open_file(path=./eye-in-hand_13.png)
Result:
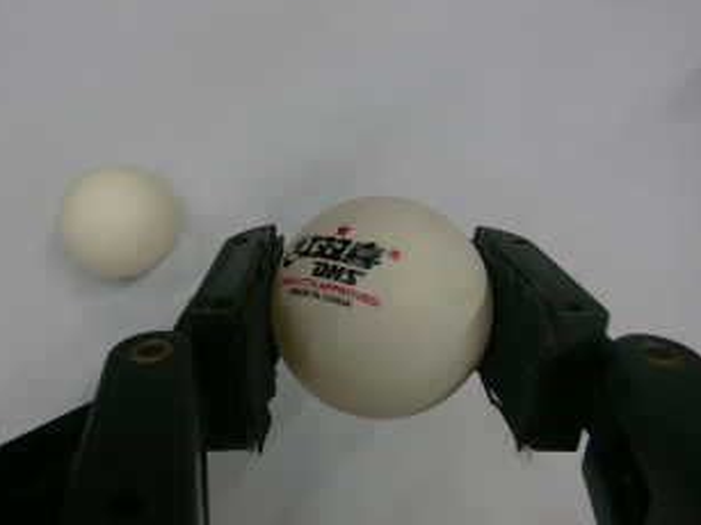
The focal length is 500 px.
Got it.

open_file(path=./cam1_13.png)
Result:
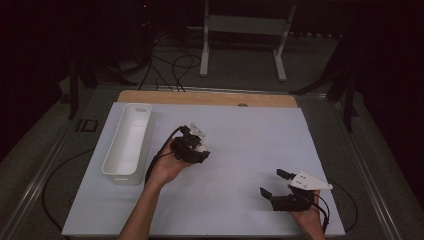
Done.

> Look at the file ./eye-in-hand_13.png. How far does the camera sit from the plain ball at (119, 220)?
Approx. 16.4 cm
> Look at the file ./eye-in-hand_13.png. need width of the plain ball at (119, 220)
Approx. 3.8 cm
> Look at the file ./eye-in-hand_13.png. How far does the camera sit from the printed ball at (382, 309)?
Approx. 7.0 cm
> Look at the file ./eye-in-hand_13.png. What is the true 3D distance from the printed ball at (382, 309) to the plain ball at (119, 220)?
Approx. 12.3 cm
